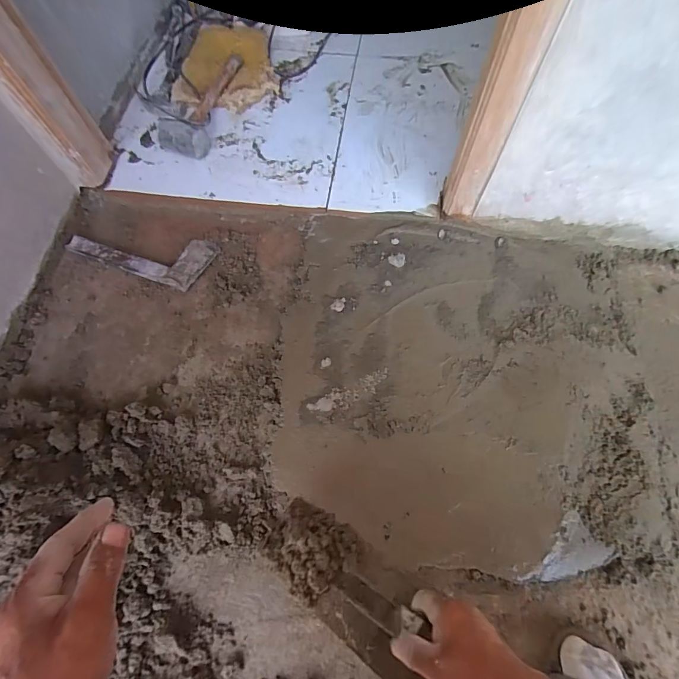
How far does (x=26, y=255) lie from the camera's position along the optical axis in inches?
26.08

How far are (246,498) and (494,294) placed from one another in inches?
21.50

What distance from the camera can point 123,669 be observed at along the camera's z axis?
49.4 centimetres

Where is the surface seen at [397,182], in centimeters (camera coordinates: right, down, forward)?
(11.8, -32.0, 76.9)

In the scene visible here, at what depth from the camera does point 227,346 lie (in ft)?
2.216

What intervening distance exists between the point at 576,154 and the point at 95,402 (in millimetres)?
867

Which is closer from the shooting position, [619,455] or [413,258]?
[619,455]

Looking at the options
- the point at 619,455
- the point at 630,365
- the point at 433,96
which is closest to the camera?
the point at 619,455

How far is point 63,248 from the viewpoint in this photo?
0.733 metres

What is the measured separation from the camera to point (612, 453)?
58.2 cm

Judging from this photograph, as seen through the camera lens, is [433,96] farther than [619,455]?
Yes

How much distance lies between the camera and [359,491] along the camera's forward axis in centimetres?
56.6

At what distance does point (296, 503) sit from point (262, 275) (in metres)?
0.419

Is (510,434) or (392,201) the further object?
(392,201)

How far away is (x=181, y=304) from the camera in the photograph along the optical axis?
0.706 meters

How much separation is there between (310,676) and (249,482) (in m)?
0.261

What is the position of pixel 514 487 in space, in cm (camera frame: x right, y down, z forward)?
(26.2, 22.1, 56.4)

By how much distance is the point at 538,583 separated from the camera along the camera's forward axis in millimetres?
529

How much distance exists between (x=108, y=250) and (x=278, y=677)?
0.759 metres

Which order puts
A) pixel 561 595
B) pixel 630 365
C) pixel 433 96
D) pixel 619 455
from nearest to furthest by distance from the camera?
pixel 561 595 < pixel 619 455 < pixel 630 365 < pixel 433 96

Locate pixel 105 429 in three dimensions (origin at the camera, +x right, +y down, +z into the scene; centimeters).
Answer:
(-36.3, 14.0, 58.6)

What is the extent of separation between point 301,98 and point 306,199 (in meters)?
0.302

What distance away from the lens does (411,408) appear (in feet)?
1.998
